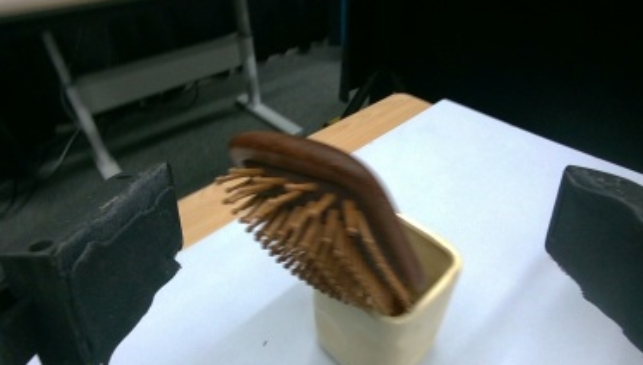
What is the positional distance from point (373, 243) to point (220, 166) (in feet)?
4.97

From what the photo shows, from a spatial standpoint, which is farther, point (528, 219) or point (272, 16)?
point (272, 16)

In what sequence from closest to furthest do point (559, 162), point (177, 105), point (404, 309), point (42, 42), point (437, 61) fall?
point (404, 309) → point (559, 162) → point (437, 61) → point (42, 42) → point (177, 105)

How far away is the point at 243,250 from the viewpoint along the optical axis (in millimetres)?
398

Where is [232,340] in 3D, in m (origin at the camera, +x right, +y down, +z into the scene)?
(-0.076, 0.136, 0.321)

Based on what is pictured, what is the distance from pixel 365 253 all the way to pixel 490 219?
12.57 inches

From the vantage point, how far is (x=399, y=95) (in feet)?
2.33

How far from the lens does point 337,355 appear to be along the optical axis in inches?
11.35

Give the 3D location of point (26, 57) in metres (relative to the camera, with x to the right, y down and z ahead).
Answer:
(-0.982, -0.416, 1.291)

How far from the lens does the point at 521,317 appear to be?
0.33 metres

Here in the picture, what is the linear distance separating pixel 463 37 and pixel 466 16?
0.06 metres

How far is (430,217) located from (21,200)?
1648 mm

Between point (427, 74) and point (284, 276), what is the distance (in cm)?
103.7

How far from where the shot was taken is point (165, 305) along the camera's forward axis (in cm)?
34.9

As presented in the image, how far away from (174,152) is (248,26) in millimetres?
636

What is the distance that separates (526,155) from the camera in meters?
0.52

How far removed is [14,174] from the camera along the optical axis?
133.4cm

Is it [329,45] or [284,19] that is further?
[329,45]

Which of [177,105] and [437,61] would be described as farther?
[177,105]

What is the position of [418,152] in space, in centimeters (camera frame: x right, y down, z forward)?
(13.9, -4.3, 52.8)

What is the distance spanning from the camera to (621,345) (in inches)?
12.01

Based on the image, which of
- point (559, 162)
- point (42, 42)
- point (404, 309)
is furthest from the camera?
point (42, 42)

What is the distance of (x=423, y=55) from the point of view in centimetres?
120.9
